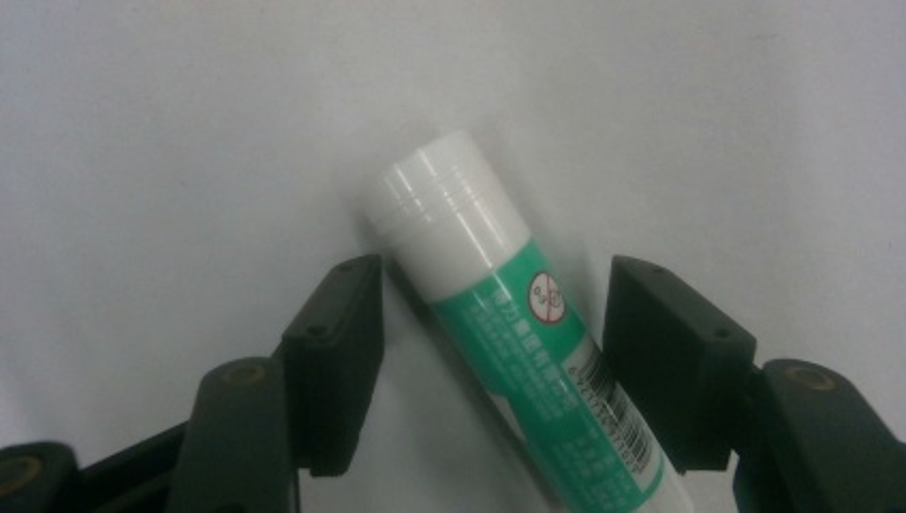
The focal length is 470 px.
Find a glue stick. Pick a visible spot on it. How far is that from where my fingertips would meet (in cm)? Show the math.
Where the fingertips would meet: pixel (488, 283), depth ≈ 11.2 cm
Glue stick: pixel (451, 229), depth ≈ 8.3 cm
Forward = object depth - fingertip depth = 8.3 - 11.2 = -2.9 cm
Right of the fingertips ≈ -0.9 cm
Down from the fingertips ≈ -1.1 cm
Distance = √(forward² + right² + down²) = √((-2.9)² + (-0.9)² + (-1.1)²) = 3.2 cm
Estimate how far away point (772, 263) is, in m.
0.120
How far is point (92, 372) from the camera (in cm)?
10.3
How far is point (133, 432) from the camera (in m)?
0.105
